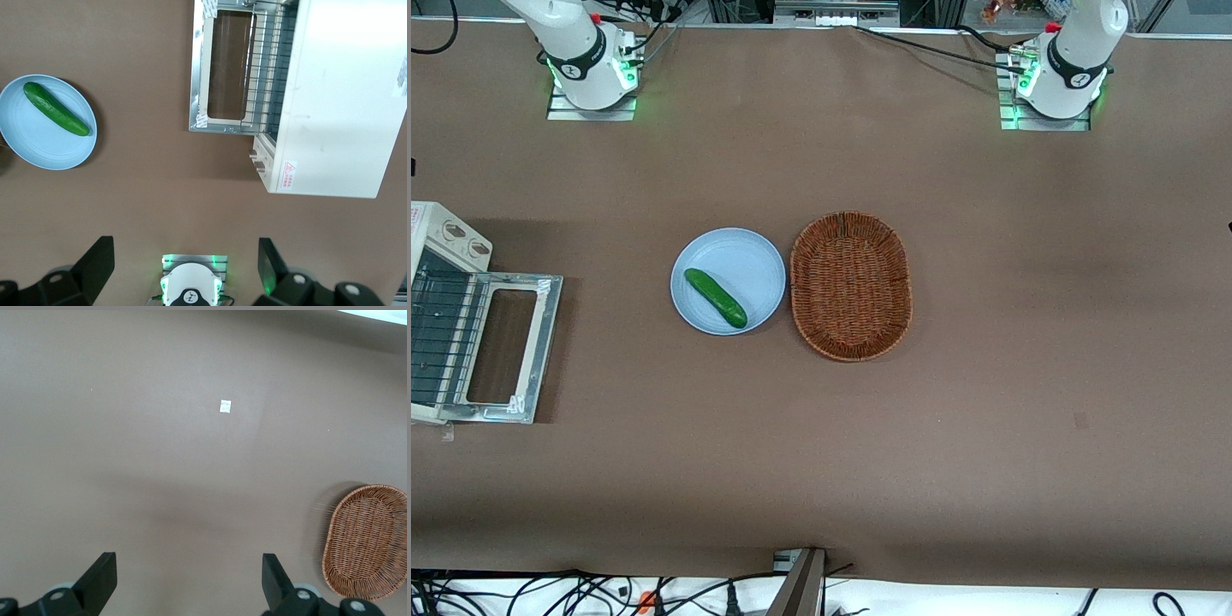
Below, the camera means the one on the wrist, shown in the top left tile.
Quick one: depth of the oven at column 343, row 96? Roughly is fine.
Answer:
380 mm
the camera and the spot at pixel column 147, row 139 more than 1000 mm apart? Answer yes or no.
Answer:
no
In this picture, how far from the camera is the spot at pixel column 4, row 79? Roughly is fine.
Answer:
550 mm
